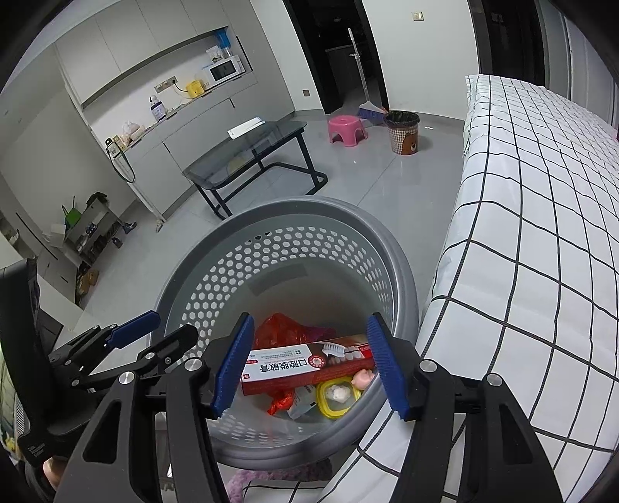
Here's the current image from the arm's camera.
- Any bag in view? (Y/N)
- Y.
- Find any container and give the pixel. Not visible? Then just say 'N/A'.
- (339,394)
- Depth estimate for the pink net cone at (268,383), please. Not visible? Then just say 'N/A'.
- N/A
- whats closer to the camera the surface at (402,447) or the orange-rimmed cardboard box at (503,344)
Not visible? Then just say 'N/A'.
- N/A
